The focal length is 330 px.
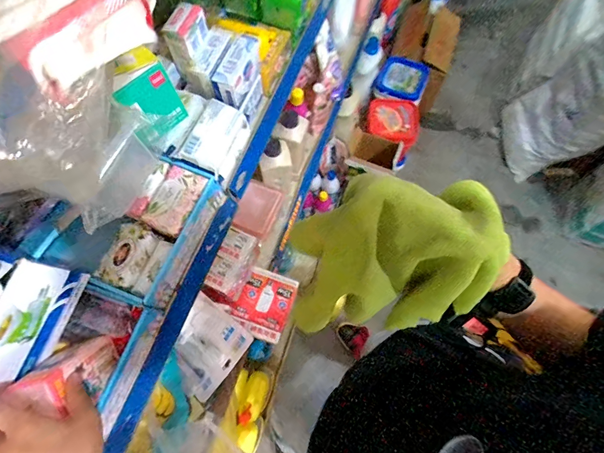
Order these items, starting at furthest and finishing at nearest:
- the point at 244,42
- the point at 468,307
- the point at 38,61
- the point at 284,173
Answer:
the point at 284,173, the point at 244,42, the point at 468,307, the point at 38,61

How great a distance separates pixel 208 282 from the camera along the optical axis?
59.7 centimetres

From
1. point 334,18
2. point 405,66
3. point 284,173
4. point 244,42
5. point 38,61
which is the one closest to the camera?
point 38,61

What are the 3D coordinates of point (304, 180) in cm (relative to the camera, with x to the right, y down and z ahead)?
(0.7, -13.8, 99.0)

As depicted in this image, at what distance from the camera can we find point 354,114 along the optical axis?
1337 mm

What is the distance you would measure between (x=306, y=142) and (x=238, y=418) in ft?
2.83

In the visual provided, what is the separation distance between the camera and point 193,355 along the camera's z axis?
686 mm

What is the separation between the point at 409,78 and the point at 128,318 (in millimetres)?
1422

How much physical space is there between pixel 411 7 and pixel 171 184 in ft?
6.34

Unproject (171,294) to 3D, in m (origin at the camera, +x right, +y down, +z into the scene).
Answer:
(-0.190, 0.099, 0.477)

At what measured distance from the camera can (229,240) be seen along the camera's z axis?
2.044ft

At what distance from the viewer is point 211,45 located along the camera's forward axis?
513 millimetres

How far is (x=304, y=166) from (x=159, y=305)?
634 mm

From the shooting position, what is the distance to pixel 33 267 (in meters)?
0.34

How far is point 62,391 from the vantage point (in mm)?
330

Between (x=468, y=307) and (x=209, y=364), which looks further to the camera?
(x=209, y=364)

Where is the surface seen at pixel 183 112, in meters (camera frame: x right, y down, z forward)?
(-0.175, -0.168, 0.482)

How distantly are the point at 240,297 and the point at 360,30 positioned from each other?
1051 mm

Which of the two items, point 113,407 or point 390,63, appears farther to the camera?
point 390,63

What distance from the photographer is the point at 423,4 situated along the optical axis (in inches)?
67.49

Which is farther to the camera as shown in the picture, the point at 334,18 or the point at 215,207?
the point at 334,18

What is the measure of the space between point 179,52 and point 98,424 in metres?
0.49

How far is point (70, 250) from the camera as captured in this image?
1.361ft
